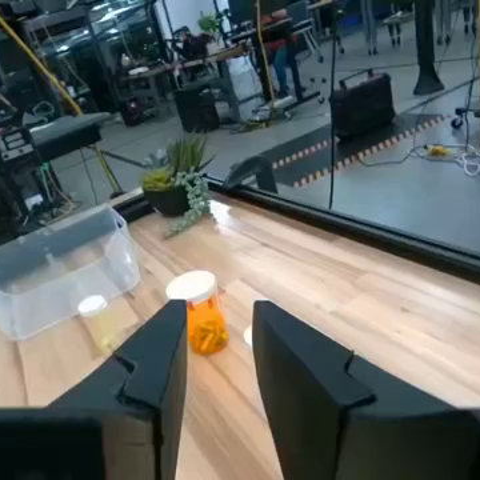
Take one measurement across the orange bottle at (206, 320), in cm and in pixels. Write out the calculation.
Real span ≈ 7.8 cm
Edge pixels: (185, 273), (220, 349)
Span in pixels = √((220 - 185)² + (349 - 273)²) = 84 px
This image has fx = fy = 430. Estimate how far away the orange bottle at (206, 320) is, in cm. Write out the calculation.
Distance = focal length × real span / span in pixels = 430 × 7.8 / 84 = 39.9 cm
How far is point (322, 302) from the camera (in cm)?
42.3
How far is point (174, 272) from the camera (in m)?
0.570
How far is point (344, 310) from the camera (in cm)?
40.3
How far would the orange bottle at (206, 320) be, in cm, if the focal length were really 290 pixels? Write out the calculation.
Distance = focal length × real span / span in pixels = 290 × 7.8 / 84 = 26.9 cm
